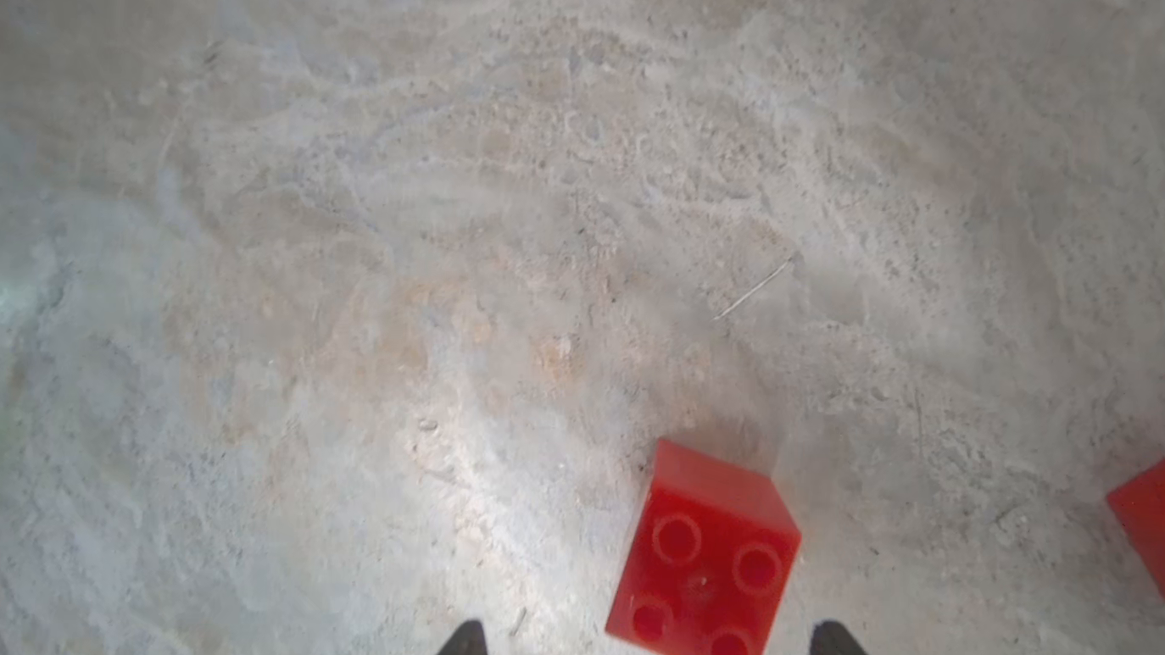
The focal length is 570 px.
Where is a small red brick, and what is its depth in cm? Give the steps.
Position in the image: (700, 561)
Opposite edges: (633, 539), (784, 590)
Span in the image = √((784 − 633)² + (590 − 539)²) = 159 px
True span ≈ 3.2 cm
Distance from the camera = focal length × true span / span in the image = 570 × 3.2 / 159 = 11.5 cm
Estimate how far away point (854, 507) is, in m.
0.150
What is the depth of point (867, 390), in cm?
14.9
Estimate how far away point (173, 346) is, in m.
0.160
